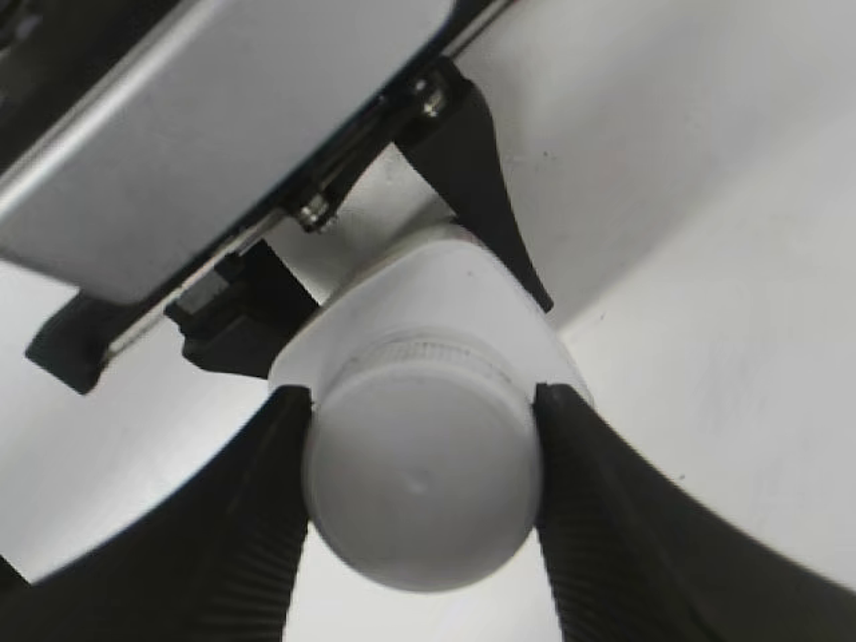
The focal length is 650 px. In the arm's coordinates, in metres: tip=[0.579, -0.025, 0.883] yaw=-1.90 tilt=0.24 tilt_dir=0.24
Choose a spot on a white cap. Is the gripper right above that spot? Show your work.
White cap: at (423, 455)
Going straight down, the gripper lands at: (425, 435)
Gap right in the image ≈ 0.002 m
Gap up in the image ≈ 0.009 m, ignoring height (the point only appears below the landing spot because of the viewpoint)
Image right, in the arm's axes = (cos(yaw), sin(yaw)) = (cos(-1.90), sin(-1.90)) = (-0.323, -0.946)
Image up, in the arm's axes = (-sin(yaw), cos(yaw)) = (0.946, -0.323)
Move = gap right × image right + gap up × image up = 0.002 × (-0.323, -0.946) + 0.009 × (0.946, -0.323) = (0.008, -0.005) m
Target = tip + move = (0.579, -0.025) + (0.008, -0.005) = (0.587, -0.030) m
Distance to move = √(0.008² + (-0.005)²) = 0.009 m
Lined up (within 0.02 m)? 0.009 < 0.02, so yes
